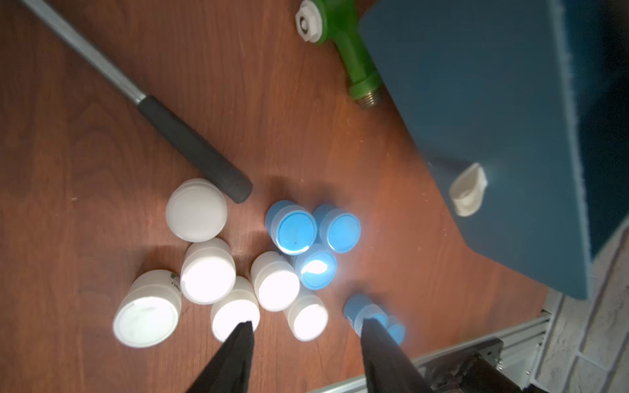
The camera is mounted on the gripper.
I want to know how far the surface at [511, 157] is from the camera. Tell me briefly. Depth: 0.097 metres.
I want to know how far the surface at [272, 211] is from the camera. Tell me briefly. Depth: 0.174 metres.
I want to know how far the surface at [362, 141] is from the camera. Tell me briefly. Depth: 0.207 metres.
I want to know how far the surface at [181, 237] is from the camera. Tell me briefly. Depth: 0.133 metres.
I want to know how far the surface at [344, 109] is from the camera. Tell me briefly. Depth: 0.193 metres.
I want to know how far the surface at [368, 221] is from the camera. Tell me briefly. Depth: 0.231 metres.
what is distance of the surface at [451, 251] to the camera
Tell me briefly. Roughly 0.301 metres.
